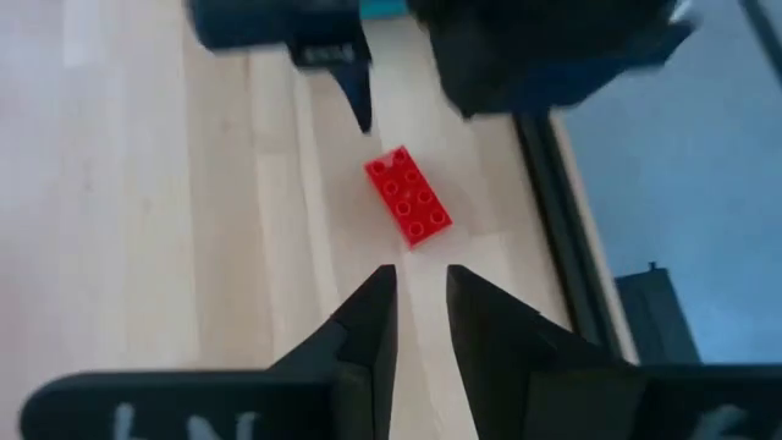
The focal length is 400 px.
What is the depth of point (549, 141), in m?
0.28
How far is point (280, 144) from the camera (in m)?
0.30
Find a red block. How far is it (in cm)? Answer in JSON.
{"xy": [417, 209], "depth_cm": 27.2}
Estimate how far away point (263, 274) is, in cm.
27.8
